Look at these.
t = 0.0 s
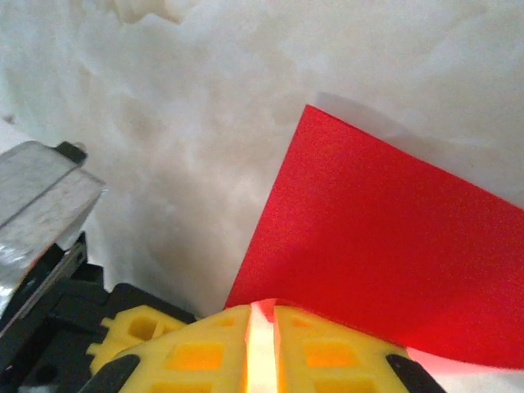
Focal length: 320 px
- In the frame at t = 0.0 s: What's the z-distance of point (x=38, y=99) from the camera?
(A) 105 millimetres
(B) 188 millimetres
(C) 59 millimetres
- (B) 188 millimetres
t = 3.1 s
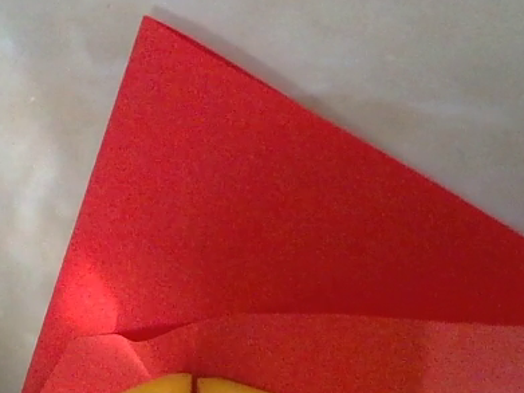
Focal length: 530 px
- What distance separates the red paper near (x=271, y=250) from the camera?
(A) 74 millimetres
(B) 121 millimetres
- (A) 74 millimetres
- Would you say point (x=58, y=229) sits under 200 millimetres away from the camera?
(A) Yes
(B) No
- (A) Yes
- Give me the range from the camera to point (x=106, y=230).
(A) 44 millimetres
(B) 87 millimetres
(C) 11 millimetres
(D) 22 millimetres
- (B) 87 millimetres
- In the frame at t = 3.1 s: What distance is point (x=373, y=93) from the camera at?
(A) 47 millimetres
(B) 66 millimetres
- (B) 66 millimetres
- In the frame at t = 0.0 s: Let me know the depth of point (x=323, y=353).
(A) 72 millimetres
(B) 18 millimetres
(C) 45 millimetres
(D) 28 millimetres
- (A) 72 millimetres
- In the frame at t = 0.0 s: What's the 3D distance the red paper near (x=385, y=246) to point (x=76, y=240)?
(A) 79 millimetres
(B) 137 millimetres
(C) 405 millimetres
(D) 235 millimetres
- (B) 137 millimetres
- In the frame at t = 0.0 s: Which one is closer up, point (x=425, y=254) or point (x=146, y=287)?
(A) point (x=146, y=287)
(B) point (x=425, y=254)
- (B) point (x=425, y=254)
